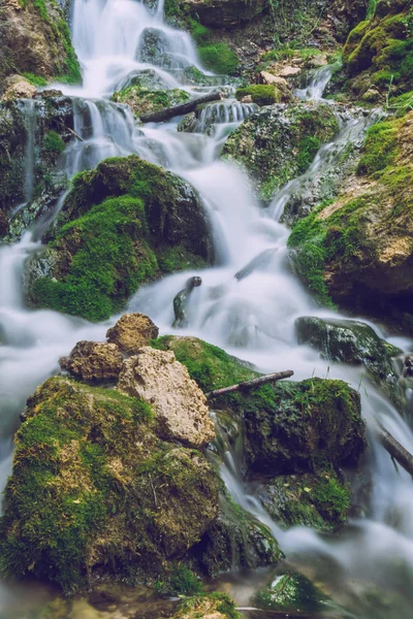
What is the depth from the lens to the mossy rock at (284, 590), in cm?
268.9
